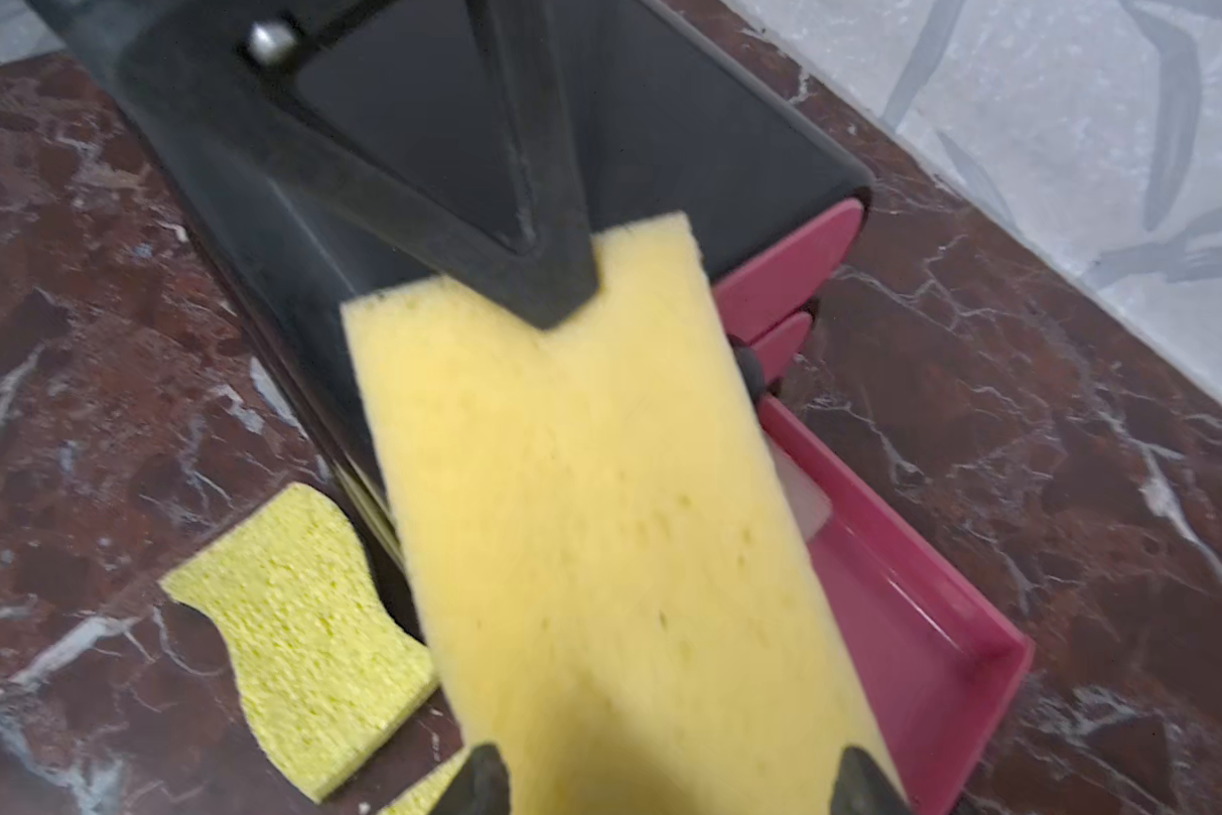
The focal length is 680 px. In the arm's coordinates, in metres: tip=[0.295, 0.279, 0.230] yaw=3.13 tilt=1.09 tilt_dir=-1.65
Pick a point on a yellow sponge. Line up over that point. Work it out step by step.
Yellow sponge: pixel (332, 674)
Where the gripper would land: (654, 790)
Offset right in the picture ≈ -0.110 m
Offset up in the picture ≈ 0.057 m
Picture right, in the arm's axes = (cos(yaw), sin(yaw)) = (cos(3.13), sin(3.13)) = (-1.000, 0.012)
Picture up, in the arm's axes = (-sin(yaw), cos(yaw)) = (-0.012, -1.000)
Move = offset right × picture right + offset up × picture up = -0.110 × (-1.000, 0.012) + 0.057 × (-0.012, -1.000) = (0.109, -0.058) m
Target = tip + move = (0.295, 0.279) + (0.109, -0.058) = (0.404, 0.221) m
Length of the move = √(0.109² + (-0.058)²) = 0.123 m
Lined up before the move (within 0.02 m)? 0.123 ≥ 0.02, so no
